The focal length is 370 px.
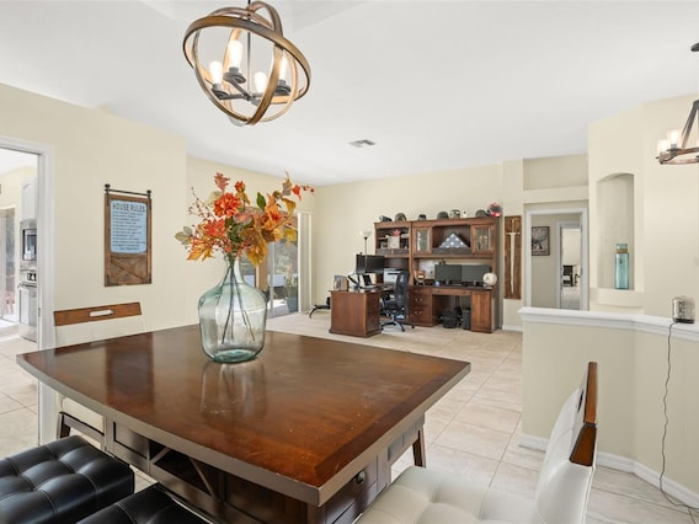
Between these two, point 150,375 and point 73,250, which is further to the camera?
point 73,250

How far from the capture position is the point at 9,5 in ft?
7.65

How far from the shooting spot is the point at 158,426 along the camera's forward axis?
3.14 feet

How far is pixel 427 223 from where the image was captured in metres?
7.13

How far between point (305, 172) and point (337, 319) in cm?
300

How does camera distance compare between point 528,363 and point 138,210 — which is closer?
point 528,363

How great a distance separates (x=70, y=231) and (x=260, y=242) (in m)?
2.59

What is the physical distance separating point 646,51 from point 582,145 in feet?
8.88

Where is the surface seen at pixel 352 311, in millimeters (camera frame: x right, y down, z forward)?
(46, 796, 5971)

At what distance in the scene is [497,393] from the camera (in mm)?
3556

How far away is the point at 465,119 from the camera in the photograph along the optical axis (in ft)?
14.8

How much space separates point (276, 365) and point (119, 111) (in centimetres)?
391

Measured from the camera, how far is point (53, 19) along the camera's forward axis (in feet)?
8.09

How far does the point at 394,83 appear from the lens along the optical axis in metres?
3.49

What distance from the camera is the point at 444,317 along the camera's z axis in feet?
22.1

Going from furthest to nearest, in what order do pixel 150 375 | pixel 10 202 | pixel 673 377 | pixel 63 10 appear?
pixel 10 202 > pixel 63 10 > pixel 673 377 > pixel 150 375

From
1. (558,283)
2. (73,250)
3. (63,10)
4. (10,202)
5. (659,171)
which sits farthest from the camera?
(558,283)

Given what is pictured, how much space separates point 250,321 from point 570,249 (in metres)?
11.8

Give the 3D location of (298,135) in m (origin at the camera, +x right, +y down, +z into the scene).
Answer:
(-0.68, -1.69, 4.97)

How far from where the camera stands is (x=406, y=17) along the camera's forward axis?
2.55 metres

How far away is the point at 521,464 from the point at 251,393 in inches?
78.0

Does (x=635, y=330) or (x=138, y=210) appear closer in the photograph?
(x=635, y=330)

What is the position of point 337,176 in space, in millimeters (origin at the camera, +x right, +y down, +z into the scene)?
(-246, -1774, 7723)
